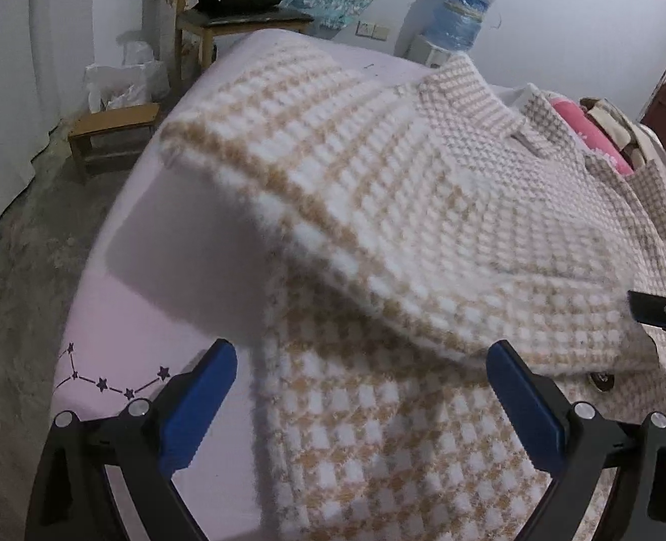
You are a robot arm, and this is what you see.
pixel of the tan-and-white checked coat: 408,233
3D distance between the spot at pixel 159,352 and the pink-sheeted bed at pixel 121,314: 0.027 m
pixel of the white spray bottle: No white spray bottle visible
